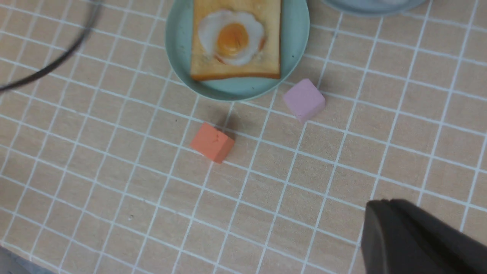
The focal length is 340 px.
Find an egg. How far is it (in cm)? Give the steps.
Position in the image: (230, 31)
Edges: (198, 33), (264, 41)
Size in the image = sqrt((264 - 198)**2 + (41 - 33)**2) = 66 px
Real size ~ 8.9 cm
Depth = focal length * real size / size in the image = 340 * 8.9 / 66 = 45.8 cm
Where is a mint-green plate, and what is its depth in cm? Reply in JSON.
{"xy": [245, 88], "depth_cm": 44.3}
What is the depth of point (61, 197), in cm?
46.8
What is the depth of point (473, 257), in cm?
8.0
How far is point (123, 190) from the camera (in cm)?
45.3
